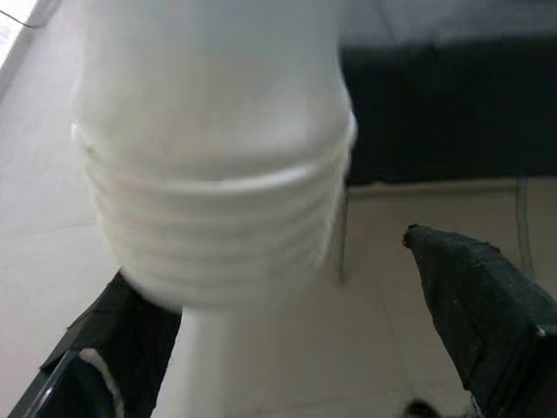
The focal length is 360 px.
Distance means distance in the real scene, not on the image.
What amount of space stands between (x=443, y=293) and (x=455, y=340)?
0.010 m

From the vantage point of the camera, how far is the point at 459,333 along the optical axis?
77 mm

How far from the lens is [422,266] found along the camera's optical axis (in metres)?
0.097

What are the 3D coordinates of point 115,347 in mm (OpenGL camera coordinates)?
(-30, -25, -64)

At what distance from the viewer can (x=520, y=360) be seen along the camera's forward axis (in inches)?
2.37

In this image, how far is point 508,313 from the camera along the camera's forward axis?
0.063 metres

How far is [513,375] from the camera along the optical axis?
6.2 centimetres

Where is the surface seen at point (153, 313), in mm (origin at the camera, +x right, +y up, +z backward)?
(-28, -22, -76)

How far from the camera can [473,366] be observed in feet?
0.240

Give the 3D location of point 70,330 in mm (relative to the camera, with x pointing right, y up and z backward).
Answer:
(-38, -22, -63)

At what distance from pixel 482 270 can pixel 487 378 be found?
0.068ft

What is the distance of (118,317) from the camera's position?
0.215 ft

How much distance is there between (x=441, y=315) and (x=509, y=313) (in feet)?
0.073

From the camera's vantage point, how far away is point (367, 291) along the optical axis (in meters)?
0.764

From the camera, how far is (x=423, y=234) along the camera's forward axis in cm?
9.8
